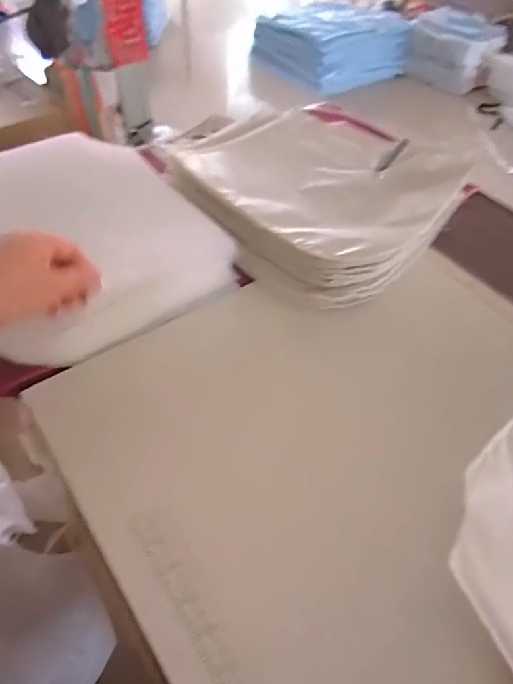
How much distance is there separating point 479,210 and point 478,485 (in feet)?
1.462

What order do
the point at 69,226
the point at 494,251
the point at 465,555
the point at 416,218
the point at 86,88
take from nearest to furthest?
the point at 465,555, the point at 416,218, the point at 69,226, the point at 494,251, the point at 86,88

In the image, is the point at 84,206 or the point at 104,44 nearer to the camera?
the point at 84,206

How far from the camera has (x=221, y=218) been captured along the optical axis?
545 mm

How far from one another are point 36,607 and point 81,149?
0.626 meters

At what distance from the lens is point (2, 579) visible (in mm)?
640

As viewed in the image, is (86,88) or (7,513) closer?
(7,513)

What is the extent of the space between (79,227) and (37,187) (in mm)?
75

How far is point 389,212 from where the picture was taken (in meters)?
0.526

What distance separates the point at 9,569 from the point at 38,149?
55.9 cm

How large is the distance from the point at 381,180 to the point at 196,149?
232 millimetres

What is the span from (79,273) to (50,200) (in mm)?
230

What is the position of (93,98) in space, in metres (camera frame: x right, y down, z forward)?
(-0.552, -0.826, 1.584)

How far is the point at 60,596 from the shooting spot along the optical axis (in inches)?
26.67

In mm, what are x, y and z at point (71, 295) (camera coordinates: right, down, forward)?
(-155, -39, 392)

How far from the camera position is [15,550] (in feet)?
2.135

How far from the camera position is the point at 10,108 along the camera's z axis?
1454mm

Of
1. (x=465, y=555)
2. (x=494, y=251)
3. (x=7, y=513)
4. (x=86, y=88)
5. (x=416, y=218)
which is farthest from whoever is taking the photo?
(x=86, y=88)

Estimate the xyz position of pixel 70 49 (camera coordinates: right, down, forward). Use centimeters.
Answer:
(-68.2, -107.3, 171.8)

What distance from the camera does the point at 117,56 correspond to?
1.611 metres

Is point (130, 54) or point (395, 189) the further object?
point (130, 54)

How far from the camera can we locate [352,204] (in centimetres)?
54.5

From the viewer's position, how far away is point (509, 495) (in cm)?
38.0
